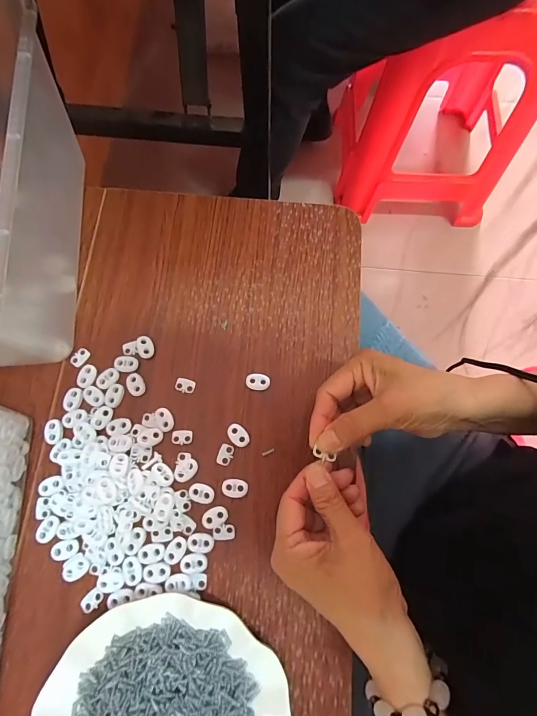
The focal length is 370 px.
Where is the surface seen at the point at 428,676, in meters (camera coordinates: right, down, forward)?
(0.095, 0.189, 0.220)

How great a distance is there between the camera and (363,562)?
9.12 inches

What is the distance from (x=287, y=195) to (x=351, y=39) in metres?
0.515

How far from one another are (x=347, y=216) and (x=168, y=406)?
0.917ft

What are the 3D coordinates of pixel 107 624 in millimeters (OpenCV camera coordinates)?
(-125, 207, 289)

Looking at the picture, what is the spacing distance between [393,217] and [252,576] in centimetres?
95.9

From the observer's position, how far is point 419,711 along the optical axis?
0.211 metres

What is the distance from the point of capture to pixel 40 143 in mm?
380

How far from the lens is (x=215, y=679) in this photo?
0.277m

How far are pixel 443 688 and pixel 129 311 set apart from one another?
381 millimetres

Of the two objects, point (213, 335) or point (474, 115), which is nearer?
point (213, 335)

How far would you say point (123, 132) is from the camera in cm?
48.0

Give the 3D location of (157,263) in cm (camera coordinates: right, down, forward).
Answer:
(-11.8, -10.0, 39.5)

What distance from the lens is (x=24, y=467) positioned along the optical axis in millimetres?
335

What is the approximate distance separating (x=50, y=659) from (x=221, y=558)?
0.154 meters

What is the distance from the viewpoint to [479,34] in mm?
602

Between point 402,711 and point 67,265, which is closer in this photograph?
point 402,711

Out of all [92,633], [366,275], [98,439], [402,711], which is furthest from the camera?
[366,275]

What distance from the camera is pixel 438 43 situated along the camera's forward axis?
613mm

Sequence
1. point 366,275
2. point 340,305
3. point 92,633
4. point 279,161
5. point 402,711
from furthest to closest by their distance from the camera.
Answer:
point 366,275
point 279,161
point 340,305
point 92,633
point 402,711

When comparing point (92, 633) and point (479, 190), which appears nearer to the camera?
point (92, 633)

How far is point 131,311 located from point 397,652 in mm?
349

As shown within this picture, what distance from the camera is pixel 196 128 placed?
475 millimetres
